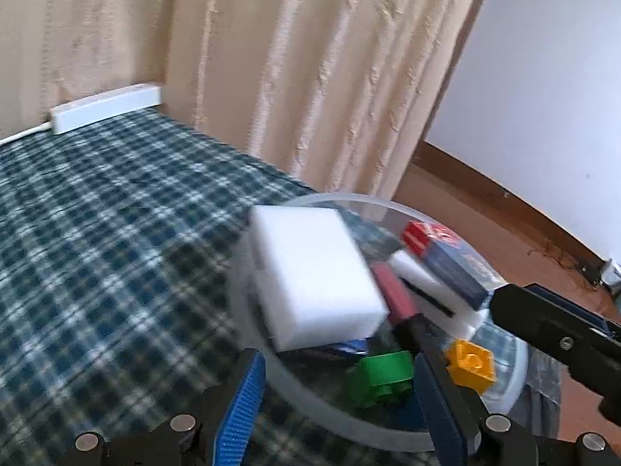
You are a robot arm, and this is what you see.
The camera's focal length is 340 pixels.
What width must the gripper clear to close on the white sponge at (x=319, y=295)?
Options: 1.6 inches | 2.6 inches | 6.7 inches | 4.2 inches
2.6 inches
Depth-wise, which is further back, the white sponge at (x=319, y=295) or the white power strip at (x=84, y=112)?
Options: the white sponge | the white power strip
the white power strip
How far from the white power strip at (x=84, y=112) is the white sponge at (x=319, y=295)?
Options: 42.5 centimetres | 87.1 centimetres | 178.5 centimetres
42.5 centimetres
